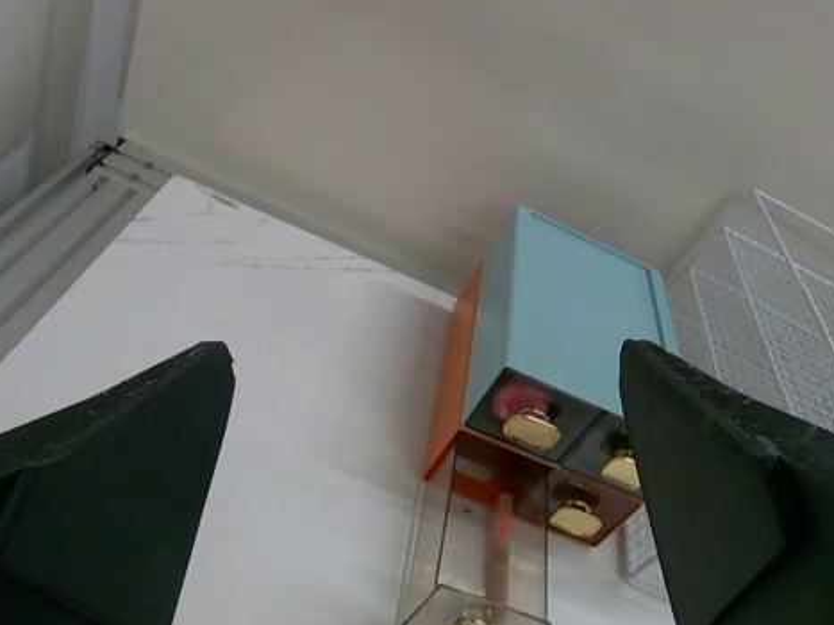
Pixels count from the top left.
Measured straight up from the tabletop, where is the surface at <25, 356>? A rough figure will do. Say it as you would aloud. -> zero centimetres
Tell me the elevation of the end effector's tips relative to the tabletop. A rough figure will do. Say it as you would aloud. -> thirty-four centimetres
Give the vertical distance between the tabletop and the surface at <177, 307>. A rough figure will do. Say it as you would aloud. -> zero centimetres
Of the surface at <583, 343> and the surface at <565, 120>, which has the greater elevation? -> the surface at <565, 120>
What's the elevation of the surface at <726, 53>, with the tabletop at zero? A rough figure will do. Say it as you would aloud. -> thirty-four centimetres
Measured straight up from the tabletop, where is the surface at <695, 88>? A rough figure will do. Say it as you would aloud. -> thirty centimetres
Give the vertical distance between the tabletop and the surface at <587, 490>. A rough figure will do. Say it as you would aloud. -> six centimetres
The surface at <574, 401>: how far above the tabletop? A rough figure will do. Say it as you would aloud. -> fourteen centimetres
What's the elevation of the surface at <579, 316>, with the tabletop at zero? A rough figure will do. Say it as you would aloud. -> fourteen centimetres
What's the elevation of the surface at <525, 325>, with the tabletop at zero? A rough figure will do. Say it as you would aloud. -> fourteen centimetres
